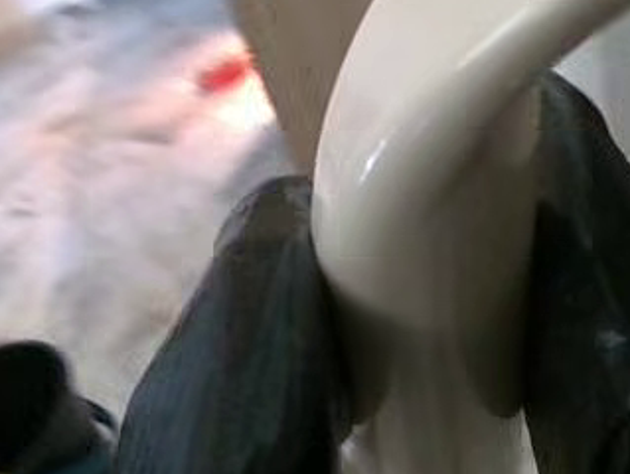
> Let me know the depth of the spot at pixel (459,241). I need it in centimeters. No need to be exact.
I'd estimate 6 cm.
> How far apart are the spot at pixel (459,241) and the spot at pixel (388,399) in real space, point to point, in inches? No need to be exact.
They're about 1 in apart.
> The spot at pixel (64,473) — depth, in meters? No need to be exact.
Estimated at 0.89 m.
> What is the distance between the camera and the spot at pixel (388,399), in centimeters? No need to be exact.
8 cm or so.
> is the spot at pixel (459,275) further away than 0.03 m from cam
yes
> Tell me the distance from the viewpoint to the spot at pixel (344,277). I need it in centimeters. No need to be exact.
7 cm from the camera.
